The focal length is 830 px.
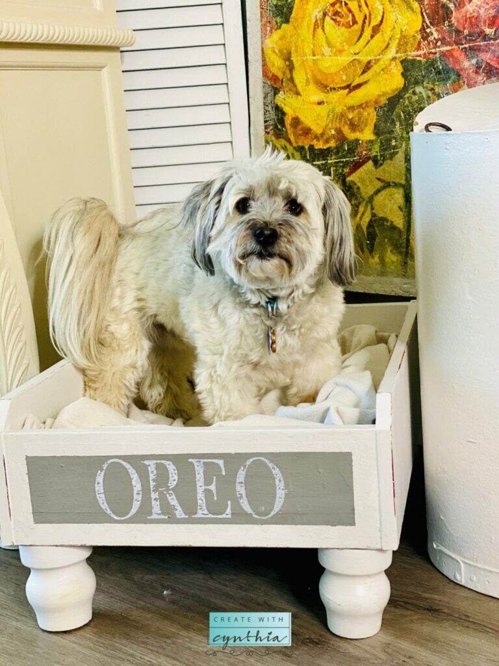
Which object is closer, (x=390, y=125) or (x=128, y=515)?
(x=128, y=515)

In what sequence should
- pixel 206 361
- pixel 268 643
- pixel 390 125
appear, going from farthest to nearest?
pixel 390 125 > pixel 206 361 > pixel 268 643

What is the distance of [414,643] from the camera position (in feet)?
4.22

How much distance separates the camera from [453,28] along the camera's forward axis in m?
1.87

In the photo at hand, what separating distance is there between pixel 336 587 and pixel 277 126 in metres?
1.23

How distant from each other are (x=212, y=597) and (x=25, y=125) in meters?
0.99

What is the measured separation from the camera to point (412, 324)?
1.70 m

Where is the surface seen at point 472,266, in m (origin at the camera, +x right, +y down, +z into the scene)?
(0.35, -0.10, 1.29)

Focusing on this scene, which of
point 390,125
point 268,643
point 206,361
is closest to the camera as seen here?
point 268,643

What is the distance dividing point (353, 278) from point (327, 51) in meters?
0.73

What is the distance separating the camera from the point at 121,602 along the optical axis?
4.79ft

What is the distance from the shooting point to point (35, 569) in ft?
4.45

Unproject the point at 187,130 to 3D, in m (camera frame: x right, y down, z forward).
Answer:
(-0.16, -0.51, 2.10)

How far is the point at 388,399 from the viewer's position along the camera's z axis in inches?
48.4

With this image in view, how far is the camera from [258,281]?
145cm

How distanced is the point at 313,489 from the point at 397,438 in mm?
169

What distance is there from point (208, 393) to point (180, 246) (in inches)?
12.2

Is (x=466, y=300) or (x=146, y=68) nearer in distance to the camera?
(x=466, y=300)

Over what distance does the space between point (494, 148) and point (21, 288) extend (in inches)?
35.8

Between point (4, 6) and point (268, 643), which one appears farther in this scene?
point (4, 6)

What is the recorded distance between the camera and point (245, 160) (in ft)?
4.99

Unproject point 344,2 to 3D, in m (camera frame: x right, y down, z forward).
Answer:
(0.22, -0.78, 1.94)

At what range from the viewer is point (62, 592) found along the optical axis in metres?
1.34
